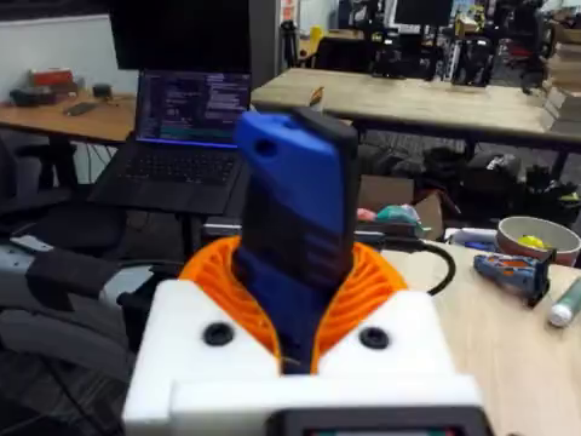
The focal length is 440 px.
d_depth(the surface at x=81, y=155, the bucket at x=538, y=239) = 1.62 m.
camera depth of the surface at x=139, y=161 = 1.10 m.
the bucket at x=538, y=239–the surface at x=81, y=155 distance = 2.39 m.
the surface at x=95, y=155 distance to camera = 2.62 m.
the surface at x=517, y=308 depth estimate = 0.71 m.
